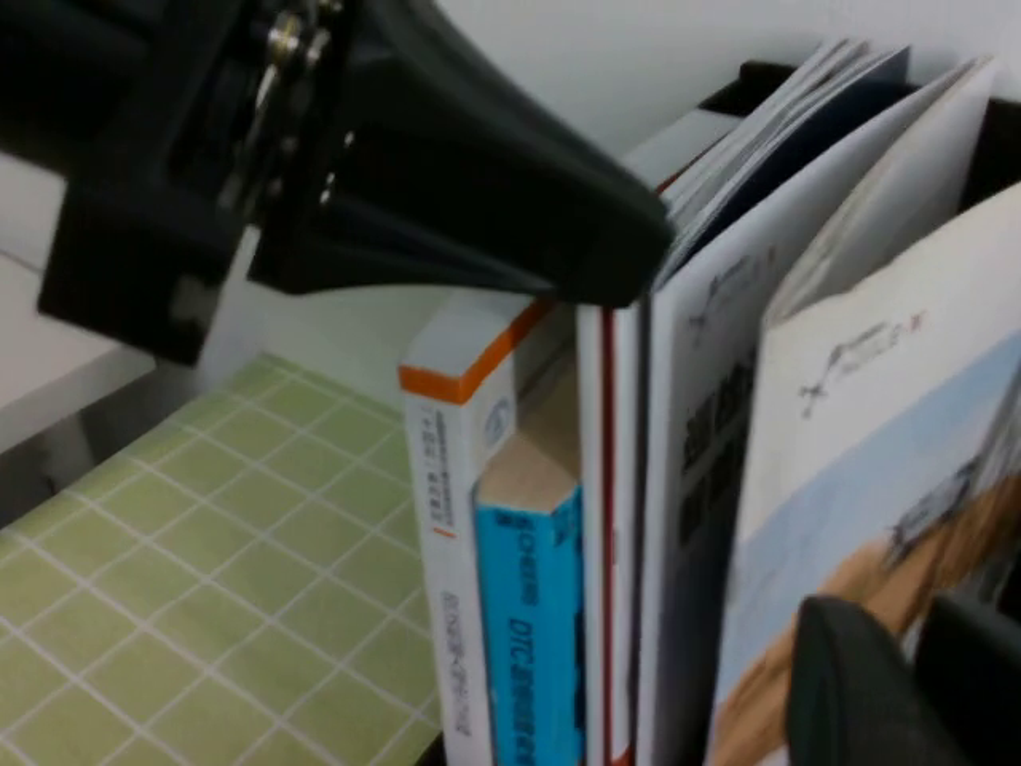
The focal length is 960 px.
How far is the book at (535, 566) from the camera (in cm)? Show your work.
Real size ≈ 2.6 cm
Endpoints: (479, 567), (582, 566)
Size in pixels = √((582 - 479)² + (567 - 566)²) = 103 px
Distance from the camera = focal length · real size / size in pixels = 960 · 2.6 / 103 = 24.2 cm
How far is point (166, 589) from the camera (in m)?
0.501
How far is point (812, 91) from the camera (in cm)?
31.2
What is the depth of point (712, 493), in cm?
26.8
